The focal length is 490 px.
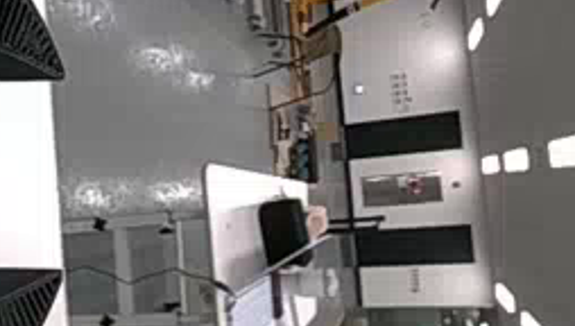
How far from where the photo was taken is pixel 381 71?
8888mm

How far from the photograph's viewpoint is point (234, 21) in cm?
394.5

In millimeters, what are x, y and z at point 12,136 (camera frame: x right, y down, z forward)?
(-278, -27, 464)

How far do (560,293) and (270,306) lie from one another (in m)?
5.249

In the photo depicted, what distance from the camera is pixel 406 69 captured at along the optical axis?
879.5 cm

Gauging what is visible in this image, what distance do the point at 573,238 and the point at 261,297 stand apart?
15.461 ft

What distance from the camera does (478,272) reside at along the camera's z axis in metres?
8.684

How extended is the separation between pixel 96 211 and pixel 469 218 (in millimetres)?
7809

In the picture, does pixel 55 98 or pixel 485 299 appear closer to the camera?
pixel 55 98

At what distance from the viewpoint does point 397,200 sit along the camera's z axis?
8907 millimetres

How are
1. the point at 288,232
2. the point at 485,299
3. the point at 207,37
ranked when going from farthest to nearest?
the point at 485,299
the point at 207,37
the point at 288,232

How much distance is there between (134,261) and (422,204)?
7.381 metres

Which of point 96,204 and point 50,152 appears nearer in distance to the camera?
point 50,152

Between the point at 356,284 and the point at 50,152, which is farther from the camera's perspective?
the point at 356,284

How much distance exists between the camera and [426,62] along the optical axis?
28.620ft

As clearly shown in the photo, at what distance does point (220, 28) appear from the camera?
3.602 metres

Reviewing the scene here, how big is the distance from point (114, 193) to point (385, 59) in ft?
24.554

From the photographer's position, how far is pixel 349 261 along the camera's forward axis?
9083mm

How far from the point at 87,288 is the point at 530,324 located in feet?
22.842

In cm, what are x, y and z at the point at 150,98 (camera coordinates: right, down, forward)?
(-70.3, -33.1, 244.5)

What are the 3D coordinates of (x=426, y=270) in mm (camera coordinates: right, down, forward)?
(2385, 1882, 8839)

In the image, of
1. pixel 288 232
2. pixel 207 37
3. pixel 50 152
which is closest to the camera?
pixel 50 152

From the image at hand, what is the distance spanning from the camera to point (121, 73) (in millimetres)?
2187
